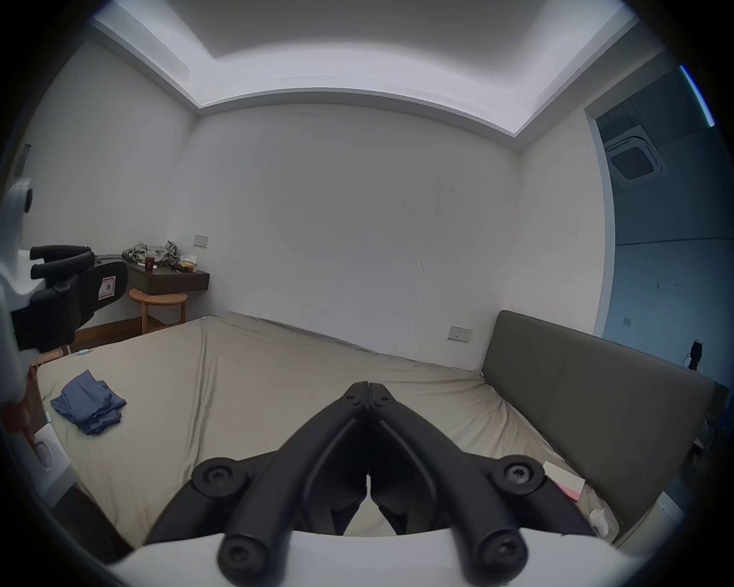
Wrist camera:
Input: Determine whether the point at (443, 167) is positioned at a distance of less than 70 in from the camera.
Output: Yes
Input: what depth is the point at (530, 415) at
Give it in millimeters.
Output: Approximately 779 mm
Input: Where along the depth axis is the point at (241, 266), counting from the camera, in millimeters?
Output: Approximately 1481 mm
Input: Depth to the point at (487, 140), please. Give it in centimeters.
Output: Approximately 133.8 cm
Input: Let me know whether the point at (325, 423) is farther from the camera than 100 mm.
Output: No
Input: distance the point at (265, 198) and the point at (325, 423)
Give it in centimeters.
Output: Approximately 173.6 cm
